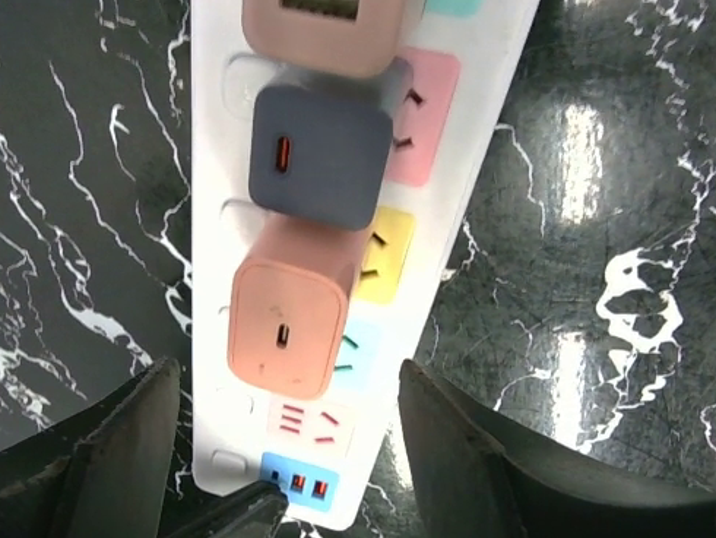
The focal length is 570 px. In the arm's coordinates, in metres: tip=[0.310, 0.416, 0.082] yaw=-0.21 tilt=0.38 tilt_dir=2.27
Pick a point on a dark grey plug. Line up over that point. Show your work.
Dark grey plug: at (317, 157)
Spot straight below the gripper: (286, 376)
Error right in the image ≈ 0.007 m
Error up in the image ≈ 0.060 m
Image right, in the arm's axes = (cos(yaw), sin(yaw)) = (cos(-0.21), sin(-0.21)) = (0.978, -0.208)
Image up, in the arm's axes = (-sin(yaw), cos(yaw)) = (0.208, 0.978)
Move = error right × image right + error up × image up = 0.007 × (0.978, -0.208) + 0.060 × (0.208, 0.978) = (0.019, 0.057) m
Goal = tip + move = (0.310, 0.416) + (0.019, 0.057) = (0.329, 0.473) m
Distance to move = √(0.019² + 0.057²) = 0.060 m
Lined up to begin with (within 0.02 m)? 0.060 ≥ 0.02, so no
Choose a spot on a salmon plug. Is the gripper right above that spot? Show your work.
Salmon plug: at (288, 317)
Spot straight below the gripper: (286, 376)
Error right in the image ≈ 0.001 m
Error up in the image ≈ 0.022 m
Image right, in the arm's axes = (cos(yaw), sin(yaw)) = (cos(-0.21), sin(-0.21)) = (0.978, -0.208)
Image up, in the arm's axes = (-sin(yaw), cos(yaw)) = (0.208, 0.978)
Move = error right × image right + error up × image up = 0.001 × (0.978, -0.208) + 0.022 × (0.208, 0.978) = (0.006, 0.021) m
Goal = tip + move = (0.310, 0.416) + (0.006, 0.021) = (0.316, 0.437) m
Distance to move = √(0.006² + 0.021²) = 0.022 m
Lined up (within 0.02 m)? 0.022 ≥ 0.02, so no
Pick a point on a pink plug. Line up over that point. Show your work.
Pink plug: at (332, 5)
Spot straight below the gripper: (286, 376)
Error right in the image ≈ 0.013 m
Error up in the image ≈ 0.090 m
Image right, in the arm's axes = (cos(yaw), sin(yaw)) = (cos(-0.21), sin(-0.21)) = (0.978, -0.208)
Image up, in the arm's axes = (-sin(yaw), cos(yaw)) = (0.208, 0.978)
Move = error right × image right + error up × image up = 0.013 × (0.978, -0.208) + 0.090 × (0.208, 0.978) = (0.031, 0.085) m
Goal = tip + move = (0.310, 0.416) + (0.031, 0.085) = (0.341, 0.501) m
Distance to move = √(0.031² + 0.085²) = 0.090 m
Lined up to begin with (within 0.02 m)? 0.090 ≥ 0.02, so no
